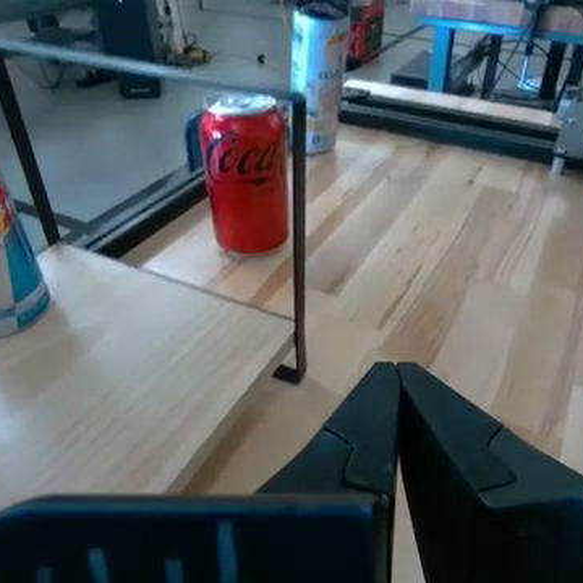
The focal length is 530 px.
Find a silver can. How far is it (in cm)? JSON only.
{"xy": [326, 80], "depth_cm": 56.7}
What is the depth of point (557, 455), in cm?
29.9
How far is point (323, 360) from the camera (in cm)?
35.6
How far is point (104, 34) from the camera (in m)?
3.261
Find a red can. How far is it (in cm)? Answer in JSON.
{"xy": [243, 123], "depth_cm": 38.3}
